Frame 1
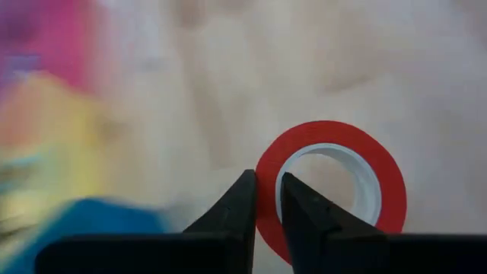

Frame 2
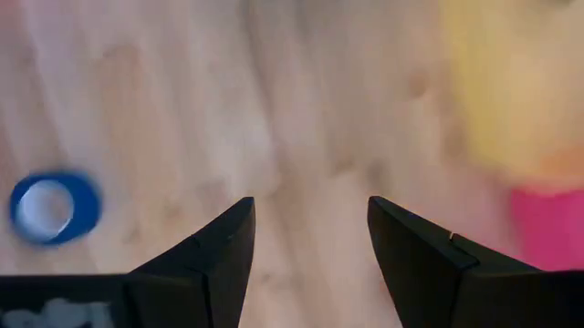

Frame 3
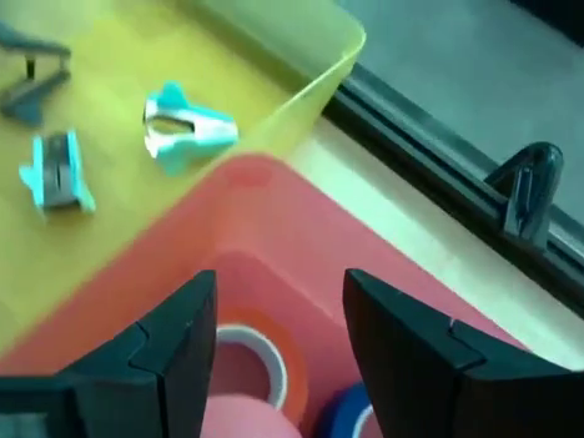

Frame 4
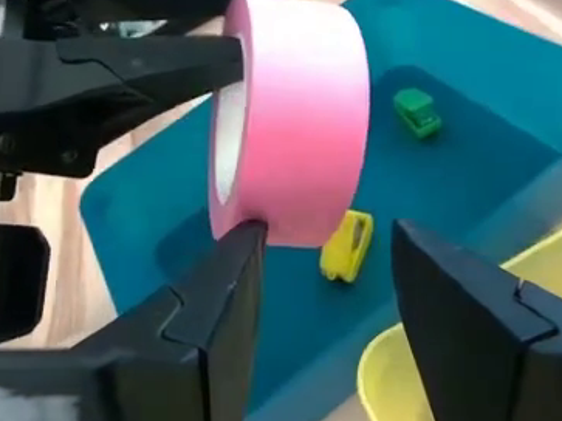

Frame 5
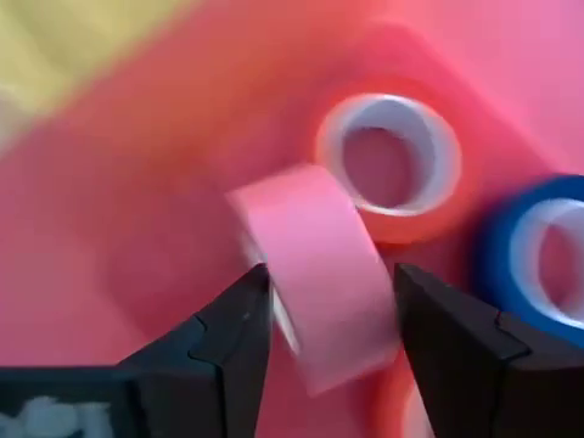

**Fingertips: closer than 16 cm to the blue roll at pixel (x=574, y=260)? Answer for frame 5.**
Yes.

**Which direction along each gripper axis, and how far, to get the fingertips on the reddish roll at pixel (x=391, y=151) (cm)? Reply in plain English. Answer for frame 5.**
Estimate: 2.4 cm to the right, 2.5 cm up and 6.3 cm forward.

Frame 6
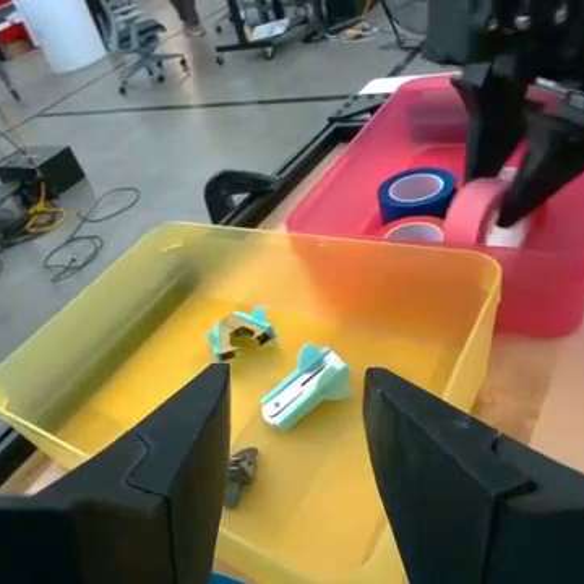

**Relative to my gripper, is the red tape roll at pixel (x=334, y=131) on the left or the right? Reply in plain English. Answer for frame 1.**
Should be right.

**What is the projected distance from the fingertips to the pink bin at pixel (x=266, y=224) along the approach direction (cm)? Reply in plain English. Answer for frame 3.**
About 11.8 cm along the axis.

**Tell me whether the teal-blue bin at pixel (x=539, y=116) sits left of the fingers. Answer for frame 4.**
No.

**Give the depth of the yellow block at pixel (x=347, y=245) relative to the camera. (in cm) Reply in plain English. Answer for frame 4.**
Maybe 28.5 cm.

